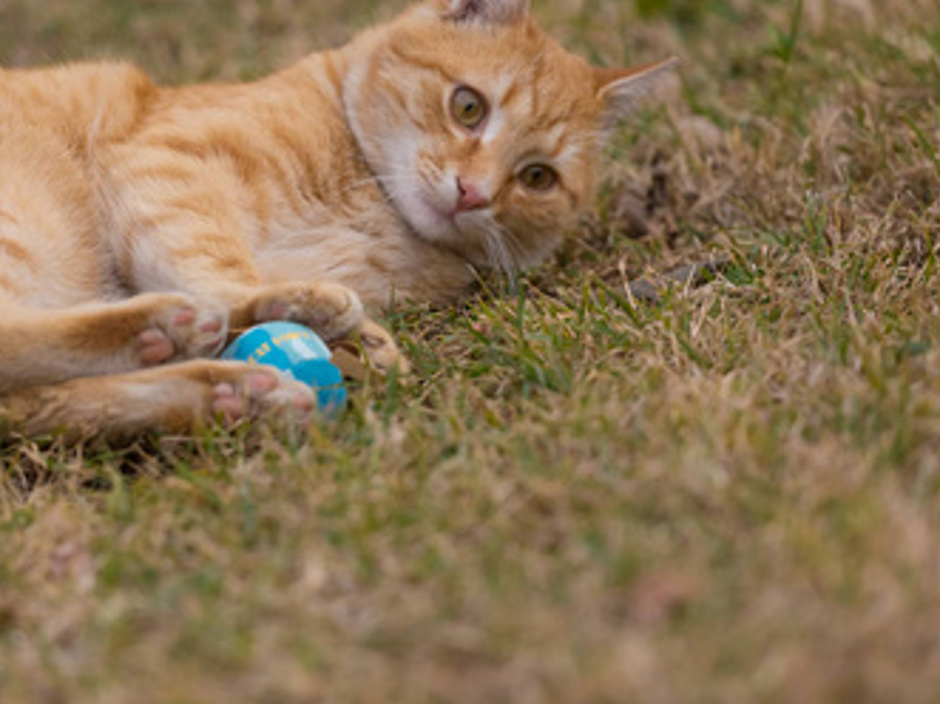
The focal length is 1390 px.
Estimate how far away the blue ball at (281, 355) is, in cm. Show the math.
Edge pixels: (231, 342), (346, 403)
Actual size: about 27.4 cm
Size in the image = sqrt((346 - 231)^2 + (403 - 342)^2) = 130 px
Distance from the camera = focal length * actual size / size in the image = 1390 * 27.4 / 130 = 293.0 cm
